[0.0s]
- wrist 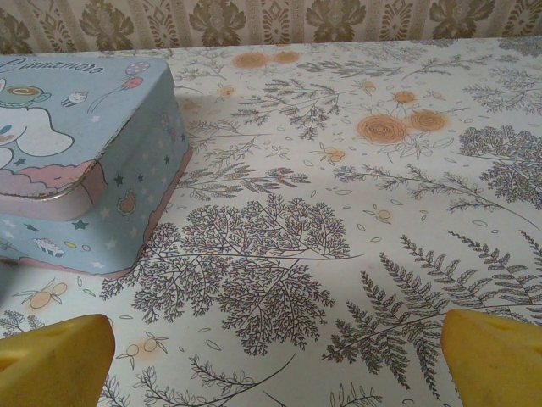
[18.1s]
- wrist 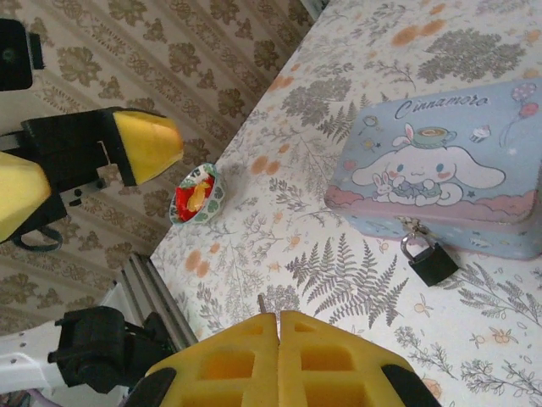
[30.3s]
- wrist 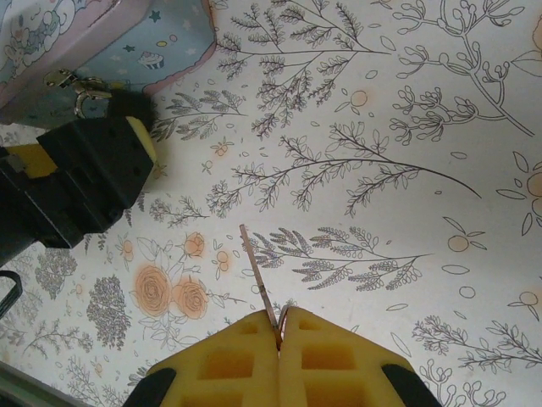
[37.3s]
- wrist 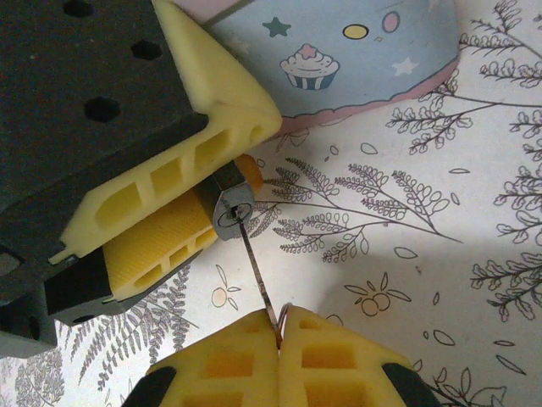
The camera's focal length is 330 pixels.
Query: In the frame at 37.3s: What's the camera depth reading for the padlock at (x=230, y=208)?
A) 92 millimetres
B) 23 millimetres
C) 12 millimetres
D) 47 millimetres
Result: A)
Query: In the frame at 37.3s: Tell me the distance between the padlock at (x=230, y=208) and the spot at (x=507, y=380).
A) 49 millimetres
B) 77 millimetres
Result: B)
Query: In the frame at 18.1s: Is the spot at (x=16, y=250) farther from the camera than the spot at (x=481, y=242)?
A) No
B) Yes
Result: B)
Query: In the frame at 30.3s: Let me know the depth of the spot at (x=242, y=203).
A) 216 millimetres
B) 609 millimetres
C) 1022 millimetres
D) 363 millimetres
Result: A)
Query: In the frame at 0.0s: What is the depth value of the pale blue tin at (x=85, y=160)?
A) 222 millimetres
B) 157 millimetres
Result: B)
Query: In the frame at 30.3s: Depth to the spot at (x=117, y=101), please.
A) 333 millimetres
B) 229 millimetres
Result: B)
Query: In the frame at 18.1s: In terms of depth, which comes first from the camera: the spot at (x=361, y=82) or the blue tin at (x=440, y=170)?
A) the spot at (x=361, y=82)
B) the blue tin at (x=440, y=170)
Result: B)
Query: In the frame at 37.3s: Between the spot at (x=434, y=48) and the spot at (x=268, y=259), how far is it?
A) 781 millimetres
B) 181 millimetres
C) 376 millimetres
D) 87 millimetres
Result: D)
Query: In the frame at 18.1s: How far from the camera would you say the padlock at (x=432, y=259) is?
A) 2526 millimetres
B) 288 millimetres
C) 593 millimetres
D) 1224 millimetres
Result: B)
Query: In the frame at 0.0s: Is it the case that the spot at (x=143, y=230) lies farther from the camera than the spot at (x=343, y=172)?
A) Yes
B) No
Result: B)
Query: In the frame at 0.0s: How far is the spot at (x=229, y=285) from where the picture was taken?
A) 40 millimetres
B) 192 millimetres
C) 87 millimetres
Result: B)
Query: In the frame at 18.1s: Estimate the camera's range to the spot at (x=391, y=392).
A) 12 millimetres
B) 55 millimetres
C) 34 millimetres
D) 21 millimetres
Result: B)
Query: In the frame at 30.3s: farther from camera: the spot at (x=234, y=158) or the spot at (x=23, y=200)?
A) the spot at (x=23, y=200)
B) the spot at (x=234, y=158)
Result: B)
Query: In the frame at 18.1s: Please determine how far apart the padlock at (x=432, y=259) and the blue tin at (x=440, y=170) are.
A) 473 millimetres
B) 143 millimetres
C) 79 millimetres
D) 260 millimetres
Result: C)
